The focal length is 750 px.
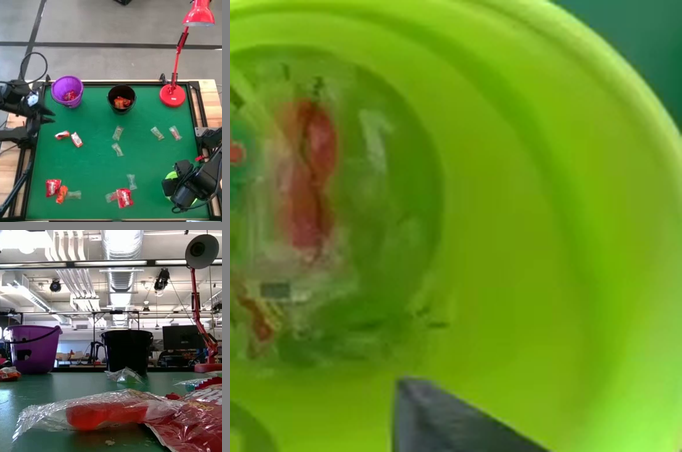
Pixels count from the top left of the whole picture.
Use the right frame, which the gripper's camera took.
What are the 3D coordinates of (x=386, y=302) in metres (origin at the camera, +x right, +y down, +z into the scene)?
(-0.023, 0.025, 0.249)

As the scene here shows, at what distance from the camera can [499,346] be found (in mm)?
218

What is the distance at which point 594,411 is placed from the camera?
18.0cm

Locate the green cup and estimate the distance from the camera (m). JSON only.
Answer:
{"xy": [604, 298], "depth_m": 0.182}

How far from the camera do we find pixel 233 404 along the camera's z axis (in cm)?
22.4

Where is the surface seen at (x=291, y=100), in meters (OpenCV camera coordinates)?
(-0.047, -0.036, 0.215)

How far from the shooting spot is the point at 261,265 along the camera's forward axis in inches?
8.74

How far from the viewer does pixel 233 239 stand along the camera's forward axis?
0.220m

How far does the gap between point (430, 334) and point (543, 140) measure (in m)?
0.087

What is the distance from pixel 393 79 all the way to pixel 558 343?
0.303 ft

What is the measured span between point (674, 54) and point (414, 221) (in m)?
0.096

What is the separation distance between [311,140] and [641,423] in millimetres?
116

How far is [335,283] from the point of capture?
23.3 centimetres

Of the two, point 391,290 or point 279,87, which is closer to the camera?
point 279,87

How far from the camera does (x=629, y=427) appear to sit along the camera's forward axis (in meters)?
0.172

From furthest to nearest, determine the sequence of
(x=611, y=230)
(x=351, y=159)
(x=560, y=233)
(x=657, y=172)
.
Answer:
(x=351, y=159) > (x=560, y=233) > (x=611, y=230) > (x=657, y=172)

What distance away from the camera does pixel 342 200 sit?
23.3cm

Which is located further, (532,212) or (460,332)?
(460,332)
